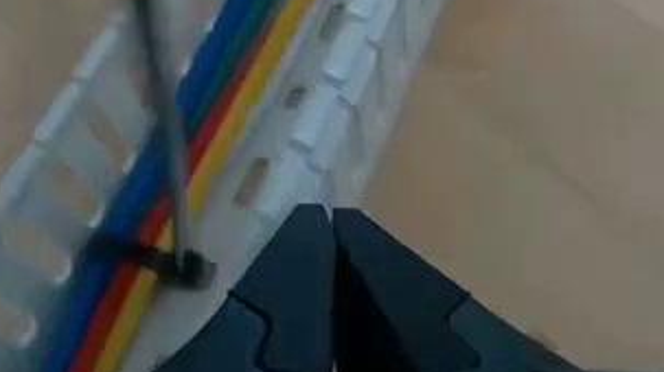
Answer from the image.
The camera sees the spot at pixel (351, 279) at a depth of 8 cm.
The distance from the camera to the black ziptie located at (139, 252) is 17 cm.
The depth of the spot at pixel (630, 208) is 17 cm.
